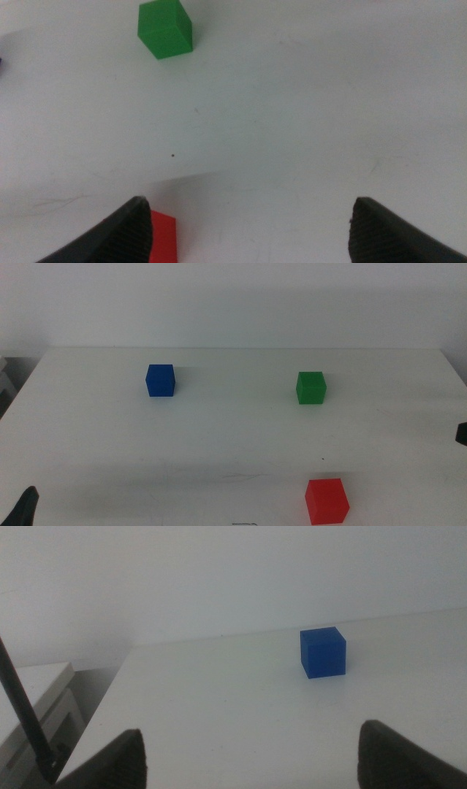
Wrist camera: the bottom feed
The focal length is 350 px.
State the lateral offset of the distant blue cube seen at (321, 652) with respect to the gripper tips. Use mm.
100 mm to the right
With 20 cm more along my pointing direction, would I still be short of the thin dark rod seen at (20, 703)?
yes
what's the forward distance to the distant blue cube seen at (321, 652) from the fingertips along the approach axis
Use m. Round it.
0.34 m
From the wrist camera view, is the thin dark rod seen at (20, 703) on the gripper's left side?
yes
